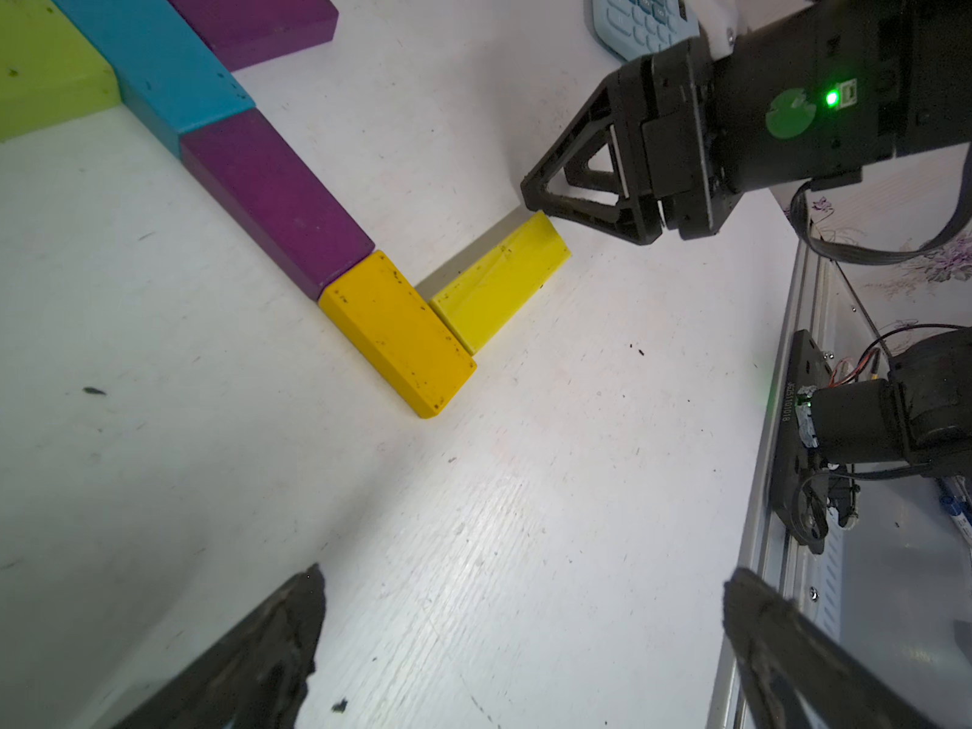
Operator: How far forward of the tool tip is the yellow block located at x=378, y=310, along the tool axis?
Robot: 85 millimeters
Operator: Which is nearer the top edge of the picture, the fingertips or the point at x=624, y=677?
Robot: The fingertips
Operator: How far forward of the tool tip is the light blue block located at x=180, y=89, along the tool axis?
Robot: 94 millimeters
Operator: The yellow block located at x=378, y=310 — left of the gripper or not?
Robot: Yes
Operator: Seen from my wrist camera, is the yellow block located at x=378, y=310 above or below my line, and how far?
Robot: 34 millimeters up
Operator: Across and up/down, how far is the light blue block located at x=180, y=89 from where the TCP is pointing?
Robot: 112 millimeters left, 101 millimeters up
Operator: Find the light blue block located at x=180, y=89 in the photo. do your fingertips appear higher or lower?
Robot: Lower
